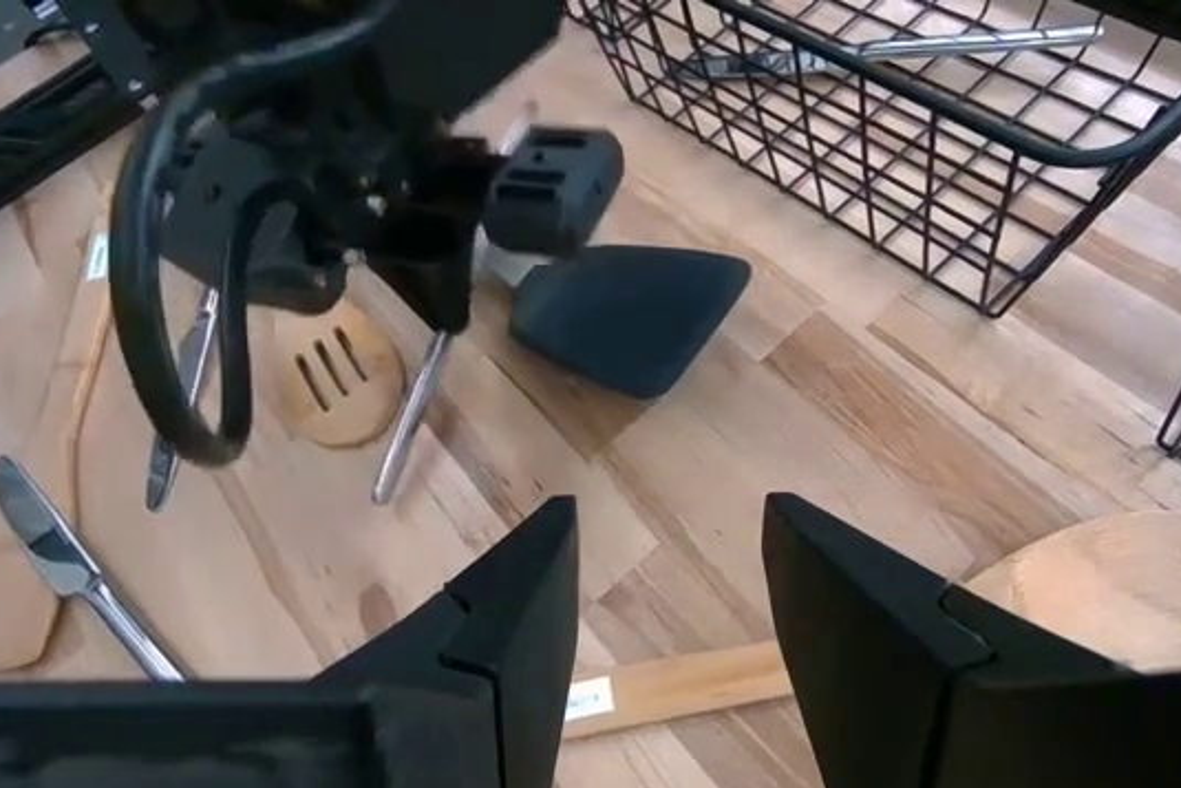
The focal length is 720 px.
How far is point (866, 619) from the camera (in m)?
0.072
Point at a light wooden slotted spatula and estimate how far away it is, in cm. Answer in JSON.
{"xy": [338, 367], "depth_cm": 36.1}
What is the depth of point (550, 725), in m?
0.081
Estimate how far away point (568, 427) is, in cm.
32.7
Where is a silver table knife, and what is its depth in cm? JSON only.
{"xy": [62, 561], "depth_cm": 33.9}
